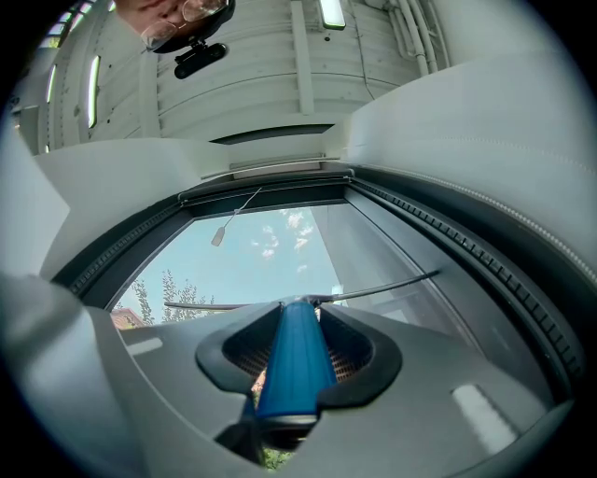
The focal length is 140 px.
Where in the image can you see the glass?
(270, 246)

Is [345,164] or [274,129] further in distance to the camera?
[274,129]

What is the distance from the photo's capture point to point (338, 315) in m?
0.080

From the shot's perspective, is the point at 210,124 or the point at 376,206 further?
the point at 210,124

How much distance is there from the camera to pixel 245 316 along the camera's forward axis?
0.244ft

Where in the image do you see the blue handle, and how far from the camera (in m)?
[294, 359], 0.061 m

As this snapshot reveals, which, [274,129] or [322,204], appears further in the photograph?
[274,129]

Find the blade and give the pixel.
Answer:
(381, 288)

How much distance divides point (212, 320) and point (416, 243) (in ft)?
0.918

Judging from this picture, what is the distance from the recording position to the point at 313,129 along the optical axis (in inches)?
41.70

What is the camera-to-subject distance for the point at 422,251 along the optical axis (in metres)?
0.186

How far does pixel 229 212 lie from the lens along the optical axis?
0.514m

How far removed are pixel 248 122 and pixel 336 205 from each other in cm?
110.4

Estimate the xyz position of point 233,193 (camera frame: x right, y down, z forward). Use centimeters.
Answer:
(-23.5, -14.5, 45.5)

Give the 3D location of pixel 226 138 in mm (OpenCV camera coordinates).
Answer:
(-671, -868, 1034)

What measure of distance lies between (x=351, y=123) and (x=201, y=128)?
59.05 inches

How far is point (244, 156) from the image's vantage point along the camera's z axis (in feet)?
3.318

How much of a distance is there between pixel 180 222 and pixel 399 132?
0.762 m

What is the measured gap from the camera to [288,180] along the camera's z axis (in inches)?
18.25

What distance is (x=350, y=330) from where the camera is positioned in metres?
0.065
